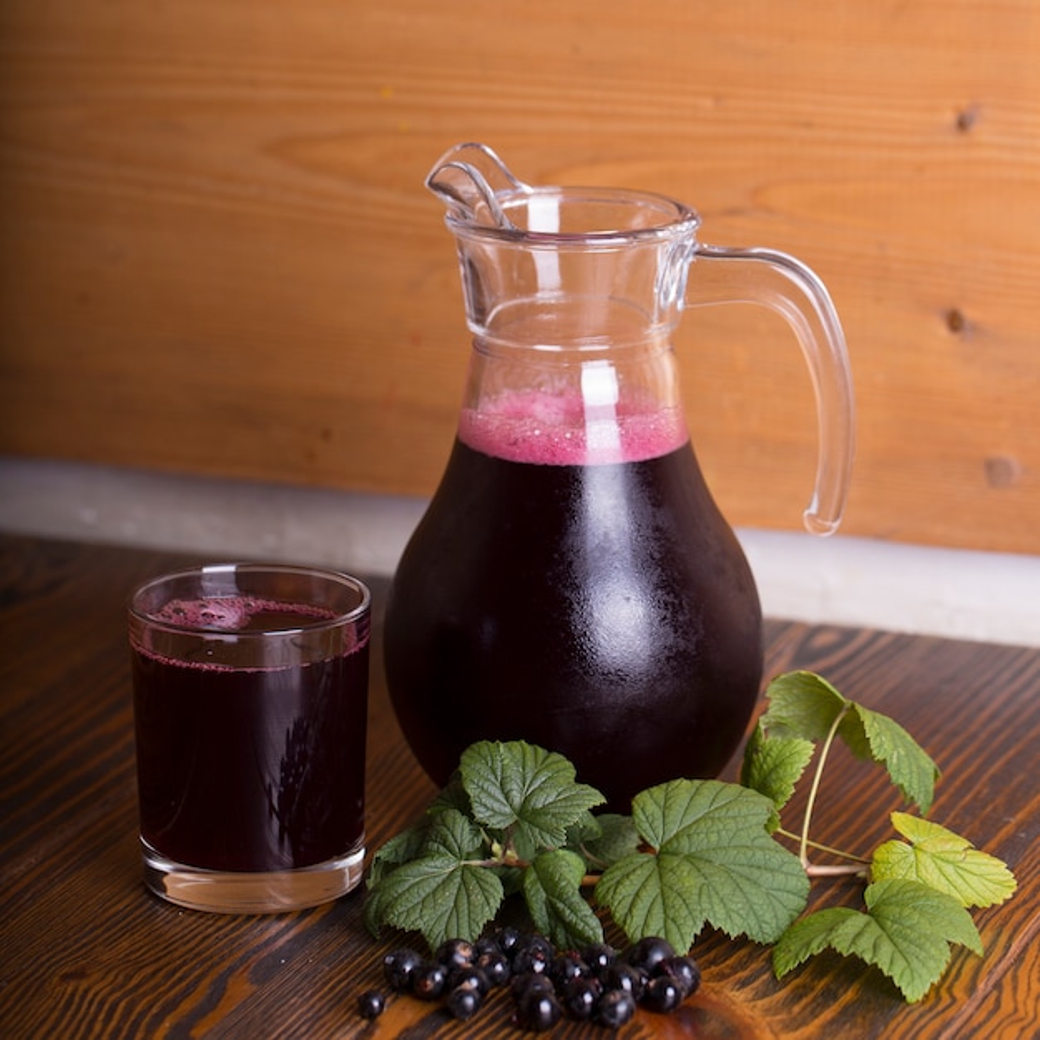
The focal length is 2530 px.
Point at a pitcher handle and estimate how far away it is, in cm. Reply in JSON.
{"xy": [814, 343], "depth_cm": 86.6}
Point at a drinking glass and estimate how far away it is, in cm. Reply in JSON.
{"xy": [250, 733], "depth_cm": 78.8}
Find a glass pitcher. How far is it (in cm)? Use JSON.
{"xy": [588, 494], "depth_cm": 82.0}
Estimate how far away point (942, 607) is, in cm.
112.5
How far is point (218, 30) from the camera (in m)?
1.118
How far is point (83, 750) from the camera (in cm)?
93.2
